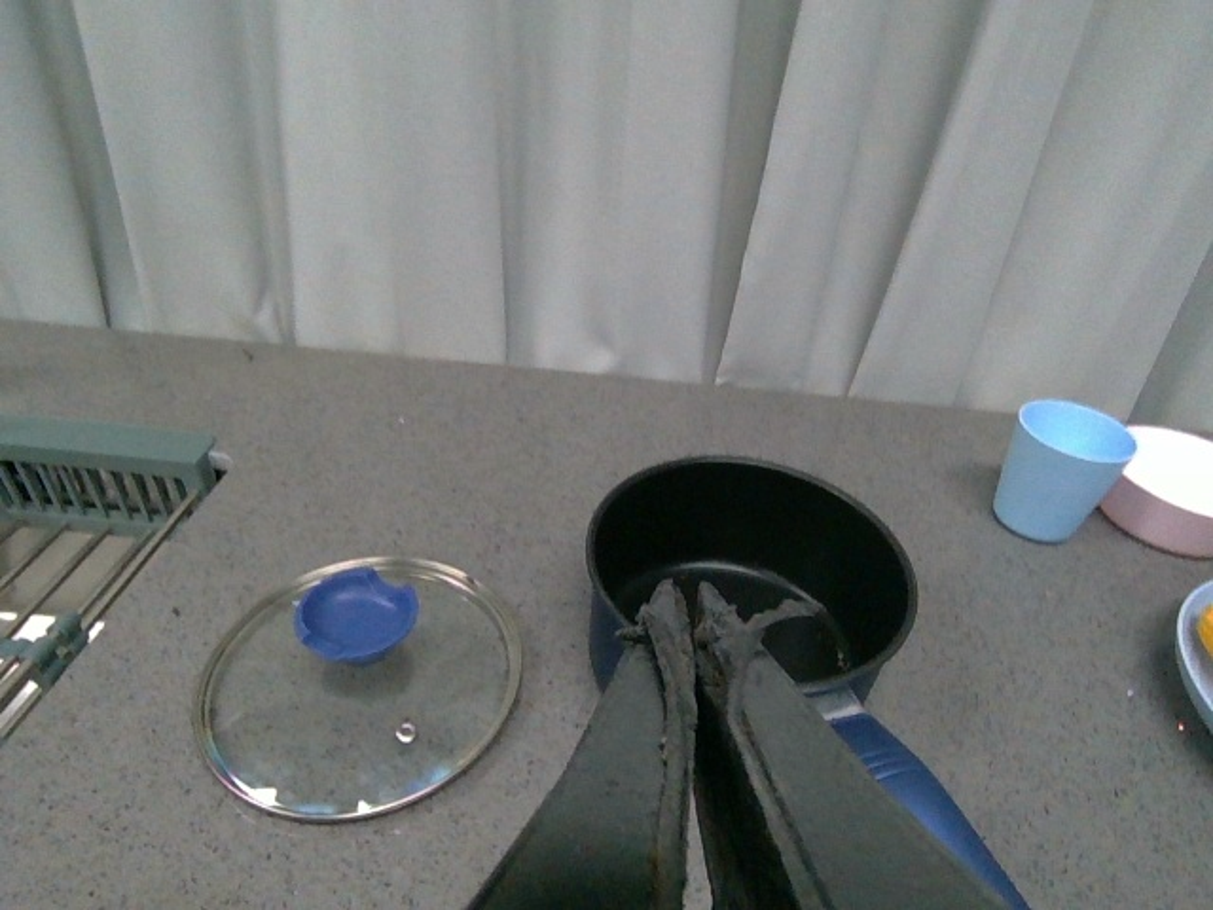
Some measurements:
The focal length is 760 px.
Along the camera's viewing axis, the grey dish rack at column 95, row 493 is 60.5 centimeters out.
The cup at column 1043, row 503 appears at a camera distance of 53.4 centimeters.
The maximum extent of the cup at column 1043, row 503 is roughly 10.5 centimeters.
